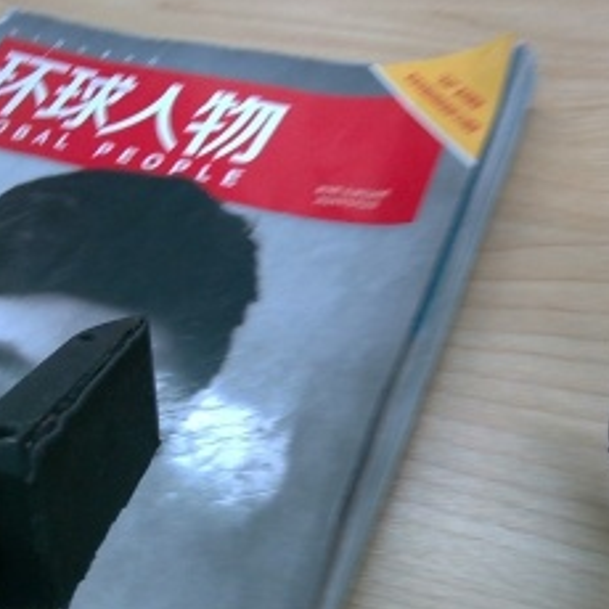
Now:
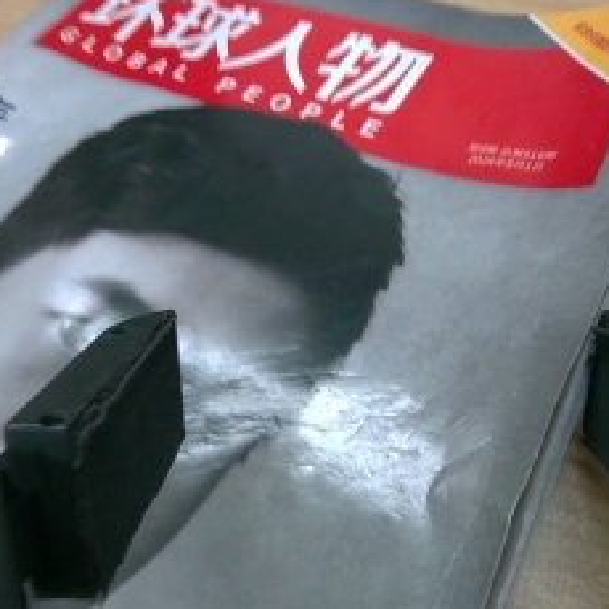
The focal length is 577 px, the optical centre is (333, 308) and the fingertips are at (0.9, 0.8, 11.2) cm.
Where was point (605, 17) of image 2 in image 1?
[431, 68]
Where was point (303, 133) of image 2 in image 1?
[171, 188]
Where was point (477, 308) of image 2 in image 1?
[319, 336]
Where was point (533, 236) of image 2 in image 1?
[366, 268]
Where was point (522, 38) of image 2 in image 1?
[365, 86]
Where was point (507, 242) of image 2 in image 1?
[345, 274]
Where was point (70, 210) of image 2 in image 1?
out of view
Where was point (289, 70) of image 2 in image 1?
[161, 130]
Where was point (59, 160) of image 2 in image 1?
out of view
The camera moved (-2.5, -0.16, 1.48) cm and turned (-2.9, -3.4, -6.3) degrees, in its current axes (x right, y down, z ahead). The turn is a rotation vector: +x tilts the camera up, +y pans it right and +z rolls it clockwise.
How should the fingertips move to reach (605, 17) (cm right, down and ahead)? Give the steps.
Same point in image 1: (431, 68)
Lens distortion: small
Without the rotation = (431, 68) rotated by (2.9, 3.4, 6.3) degrees = (498, 44)
Disparity in x = 498 − 605 = -107 px
Pixels from centre = 498 − 333 = 165 px
Depth = (focal length × move right − pixels from centre × move ahead) ÷ disparity = (577 × (-2.5) − 165 × 1.48) ÷ (-107) = (-1442.5 − 244.2) ÷ (-107) = -1686.7 ÷ (-107) = 15.8 cm
Right of the camera = (x − centre x) × depth ÷ focal length = (605 − 333) × 15.8 ÷ 577 = 7.4 cm
Down from the camera = (y − centre y) × depth ÷ focal length = (17 − 308) × 15.8 ÷ 577 = -8.0 cm
From the fingertips = (right, down, depth) − fingertips = (7.4, -8.0, 15.8) − (0.9, 0.8, 11.2) = (6.5, -8.8, 4.6) cm
Would the fingertips close on that exact spot? no
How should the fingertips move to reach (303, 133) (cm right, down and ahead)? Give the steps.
Same point in image 1: (171, 188)
Lens distortion: small
Without the rotation = (171, 188) rotated by (2.9, 3.4, 6.3) degrees = (221, 144)
Disparity in x = 221 − 303 = -82 px
Pixels from centre = 221 − 333 = -112 px
Depth = (focal length × move right − pixels from centre × move ahead) ÷ disparity = (577 × (-2.5) − (-112) × 1.48) ÷ (-82) = (-1442.5 − (-165.76)) ÷ (-82) = -1276.74 ÷ (-82) = 15.6 cm
Right of the camera = (x − centre x) × depth ÷ focal length = (303 − 333) × 15.6 ÷ 577 = -0.8 cm
Down from the camera = (y − centre y) × depth ÷ focal length = (133 − 308) × 15.6 ÷ 577 = -4.7 cm
From the fingertips = (right, down, depth) − fingertips = (-0.8, -4.7, 15.6) − (0.9, 0.8, 11.2) = (-1.7, -5.5, 4.4) cm
Would the fingertips close on that exact spot? no
